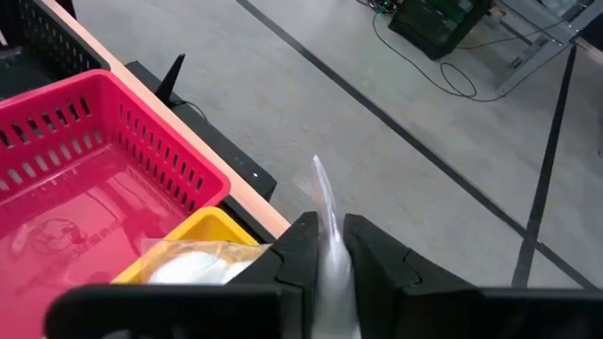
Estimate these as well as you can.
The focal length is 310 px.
The distance from the fingertips to the white sachet located at (324,226) is 1.2 cm.
